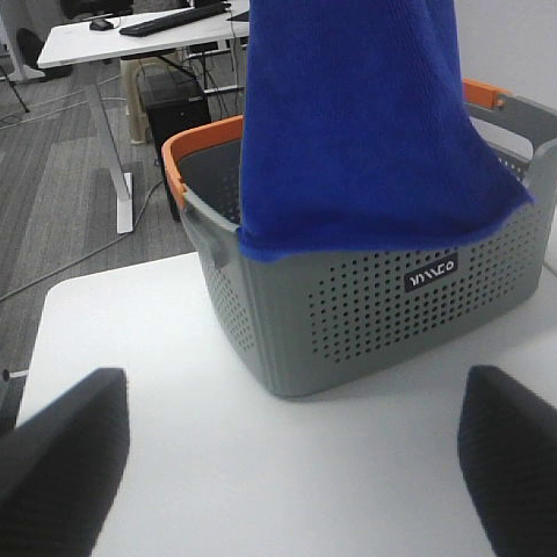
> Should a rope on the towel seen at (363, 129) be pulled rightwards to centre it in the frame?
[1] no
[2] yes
[1]
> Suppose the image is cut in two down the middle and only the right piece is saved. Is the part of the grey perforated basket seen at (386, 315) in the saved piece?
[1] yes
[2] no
[1]
